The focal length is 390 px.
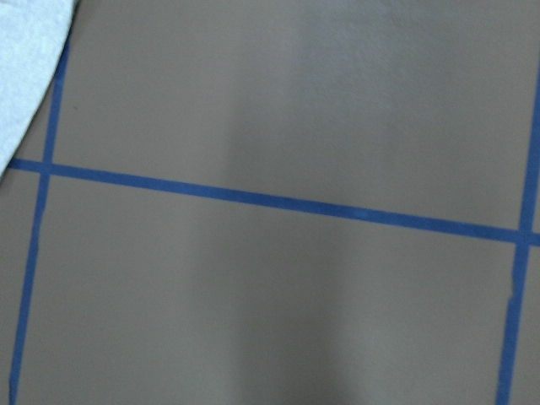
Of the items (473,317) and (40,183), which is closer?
(473,317)

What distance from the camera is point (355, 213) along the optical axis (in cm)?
31.4

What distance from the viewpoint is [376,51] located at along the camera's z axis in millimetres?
316

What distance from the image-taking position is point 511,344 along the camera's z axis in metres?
0.29

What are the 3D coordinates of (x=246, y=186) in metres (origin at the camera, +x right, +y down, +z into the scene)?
(-0.020, -0.012, 0.328)

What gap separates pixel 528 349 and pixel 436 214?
12.1 cm

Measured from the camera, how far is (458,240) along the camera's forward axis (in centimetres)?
30.2

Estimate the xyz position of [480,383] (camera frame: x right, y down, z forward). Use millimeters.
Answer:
(160, 139, 296)

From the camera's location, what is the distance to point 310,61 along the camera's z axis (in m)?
0.32

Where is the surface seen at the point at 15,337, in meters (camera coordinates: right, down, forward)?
(-0.233, 0.124, 0.354)

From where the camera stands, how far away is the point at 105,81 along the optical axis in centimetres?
35.0

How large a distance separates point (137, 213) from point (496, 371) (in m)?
0.32

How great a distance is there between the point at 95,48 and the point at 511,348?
42.7cm

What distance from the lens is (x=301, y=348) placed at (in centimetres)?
31.7

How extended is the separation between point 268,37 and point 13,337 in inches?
13.82

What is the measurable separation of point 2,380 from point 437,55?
0.47m

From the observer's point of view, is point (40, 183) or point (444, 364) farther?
point (40, 183)

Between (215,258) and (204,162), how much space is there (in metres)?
0.08

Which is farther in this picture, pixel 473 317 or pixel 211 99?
pixel 211 99

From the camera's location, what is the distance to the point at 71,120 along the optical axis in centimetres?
35.4

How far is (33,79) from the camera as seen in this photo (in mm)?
359
